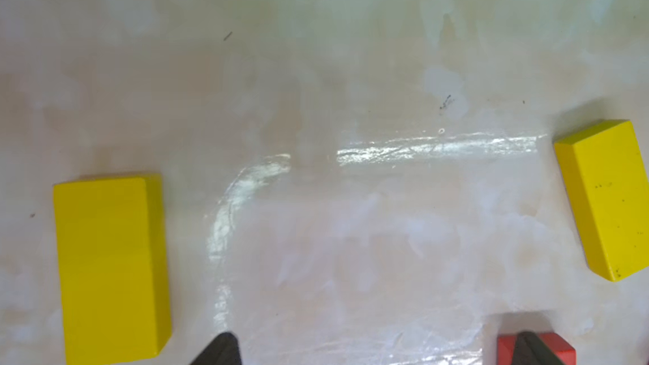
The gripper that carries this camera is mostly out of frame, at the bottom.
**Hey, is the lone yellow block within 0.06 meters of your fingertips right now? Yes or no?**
No

